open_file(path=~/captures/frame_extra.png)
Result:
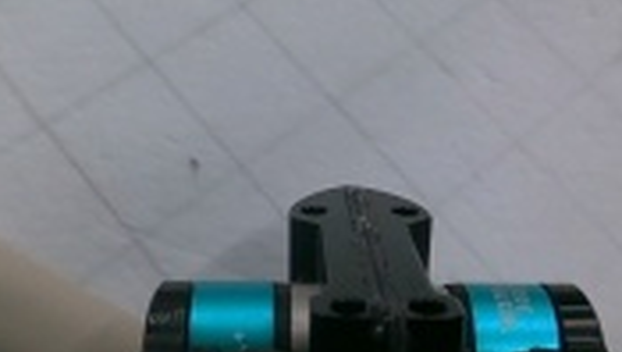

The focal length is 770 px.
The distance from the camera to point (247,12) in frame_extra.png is 13cm.
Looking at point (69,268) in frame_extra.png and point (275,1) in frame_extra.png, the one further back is point (275,1) in frame_extra.png.
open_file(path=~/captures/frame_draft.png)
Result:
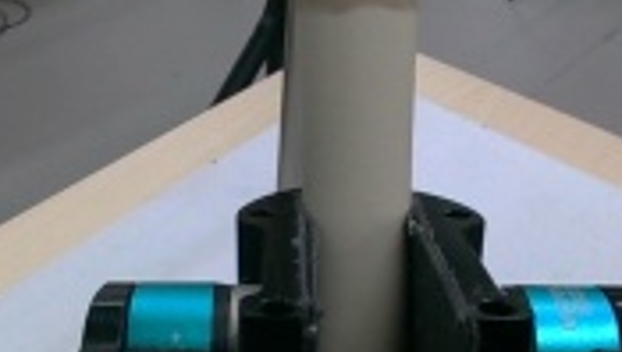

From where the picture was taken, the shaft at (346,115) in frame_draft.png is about 9cm away.
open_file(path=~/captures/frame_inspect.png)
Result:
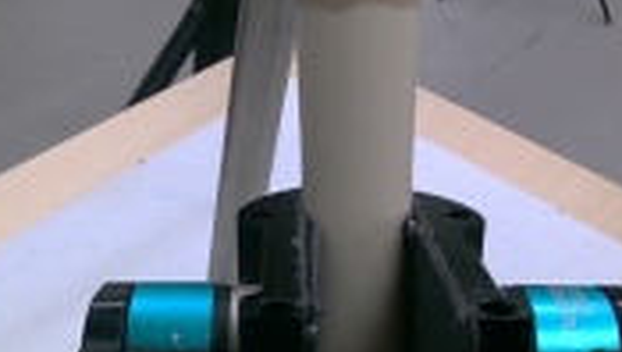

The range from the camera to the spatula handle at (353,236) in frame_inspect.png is 9cm.
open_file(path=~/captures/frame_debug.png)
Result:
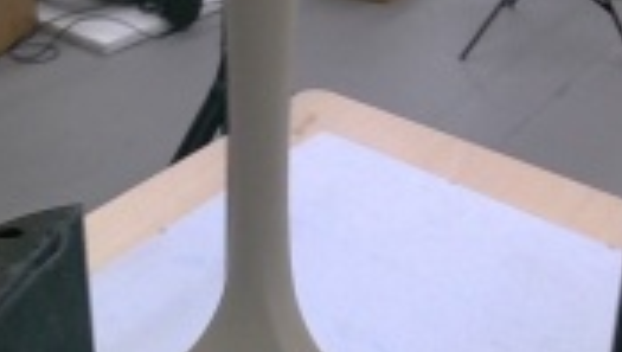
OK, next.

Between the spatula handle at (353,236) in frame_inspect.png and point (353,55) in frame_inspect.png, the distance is 2cm.
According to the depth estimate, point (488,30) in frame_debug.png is 266cm from the camera.
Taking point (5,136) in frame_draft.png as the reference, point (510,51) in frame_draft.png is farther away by 50cm.
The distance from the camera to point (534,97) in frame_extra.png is 13cm.
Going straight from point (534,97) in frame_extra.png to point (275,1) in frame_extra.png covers 5cm.
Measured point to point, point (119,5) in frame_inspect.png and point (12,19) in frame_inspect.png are 28cm apart.
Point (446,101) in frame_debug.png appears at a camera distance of 218cm.
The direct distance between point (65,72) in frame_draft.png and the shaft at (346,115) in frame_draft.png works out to 191cm.
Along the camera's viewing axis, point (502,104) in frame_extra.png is 13cm out.
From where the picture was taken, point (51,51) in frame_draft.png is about 196cm away.
